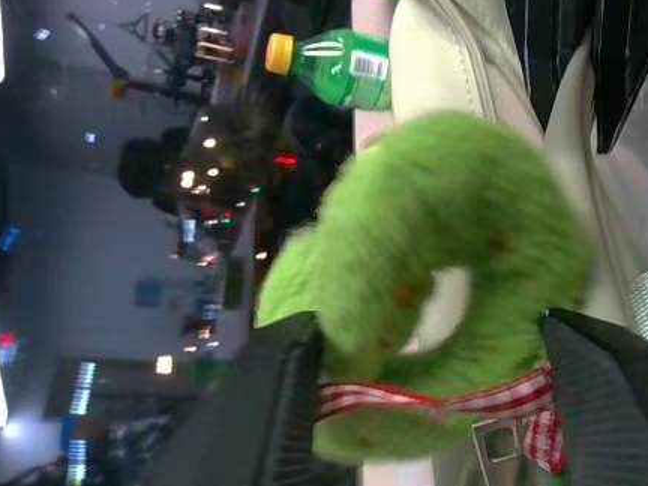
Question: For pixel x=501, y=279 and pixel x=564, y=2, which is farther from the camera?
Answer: Pixel x=564, y=2.

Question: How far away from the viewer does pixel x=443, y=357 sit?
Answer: 10.7 cm.

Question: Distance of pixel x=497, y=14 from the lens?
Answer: 15.1 cm.

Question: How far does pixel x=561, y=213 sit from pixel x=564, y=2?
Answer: 5.8 cm.

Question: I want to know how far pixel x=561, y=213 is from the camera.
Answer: 10.4 cm.

